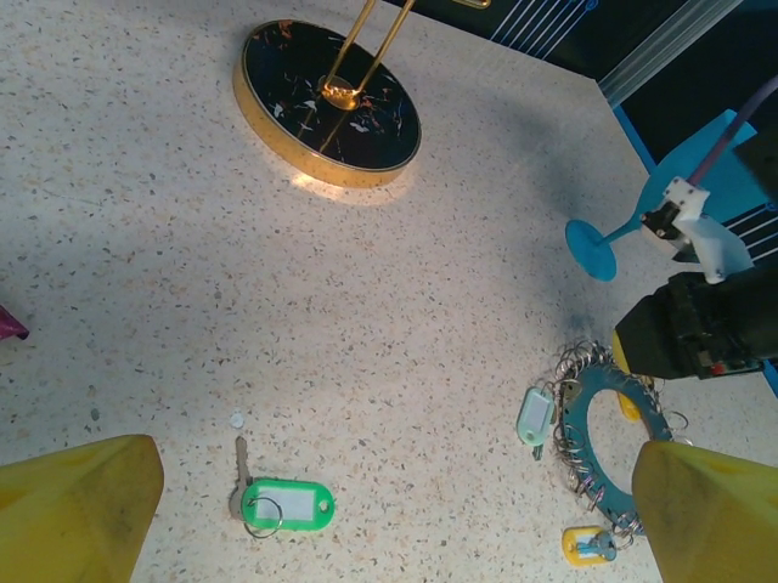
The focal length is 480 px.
If the purple snack packet at x=9, y=324 gets towed away from the middle of the image, which side goes first, right or left?
Answer:
left
If the arm slides the key at x=244, y=480 to the left in the image, does that move it toward or away from the purple snack packet at x=9, y=324?
Answer:
toward
